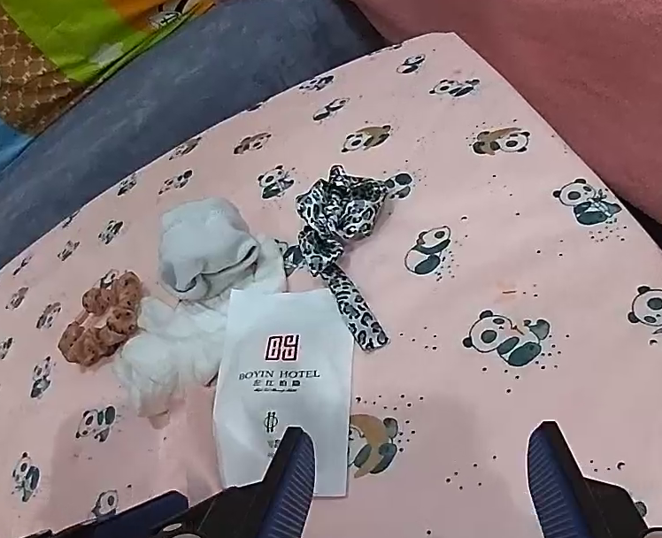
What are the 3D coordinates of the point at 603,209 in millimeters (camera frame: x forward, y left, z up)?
(242, -130, 31)

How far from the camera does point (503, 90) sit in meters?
0.350

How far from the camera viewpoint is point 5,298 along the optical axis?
50.5 centimetres

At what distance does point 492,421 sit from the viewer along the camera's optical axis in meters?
0.198

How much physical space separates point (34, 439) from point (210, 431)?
0.162 meters

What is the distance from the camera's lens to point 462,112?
34.8 centimetres

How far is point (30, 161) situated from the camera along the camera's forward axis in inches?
31.92

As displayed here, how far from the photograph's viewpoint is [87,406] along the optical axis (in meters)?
0.317

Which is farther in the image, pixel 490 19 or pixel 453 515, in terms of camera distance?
pixel 490 19

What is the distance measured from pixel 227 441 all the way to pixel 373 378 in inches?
2.76

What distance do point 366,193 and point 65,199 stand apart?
49.3 centimetres

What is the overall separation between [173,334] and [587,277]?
21.8 cm

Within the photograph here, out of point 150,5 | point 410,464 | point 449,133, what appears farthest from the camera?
point 150,5

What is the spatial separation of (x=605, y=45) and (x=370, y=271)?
0.288 m

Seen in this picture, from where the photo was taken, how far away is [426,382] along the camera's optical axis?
223mm

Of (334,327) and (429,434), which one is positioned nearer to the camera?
(429,434)

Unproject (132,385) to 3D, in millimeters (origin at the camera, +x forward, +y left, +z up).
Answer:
(286, 112, -62)

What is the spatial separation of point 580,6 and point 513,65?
12.2 centimetres

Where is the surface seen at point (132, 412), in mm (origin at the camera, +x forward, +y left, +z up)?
(294, 116, -79)

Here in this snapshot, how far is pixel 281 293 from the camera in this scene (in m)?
0.287

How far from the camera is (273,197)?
371 millimetres

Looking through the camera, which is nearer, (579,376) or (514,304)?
(579,376)

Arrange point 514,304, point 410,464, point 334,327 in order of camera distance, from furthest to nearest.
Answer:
1. point 334,327
2. point 514,304
3. point 410,464
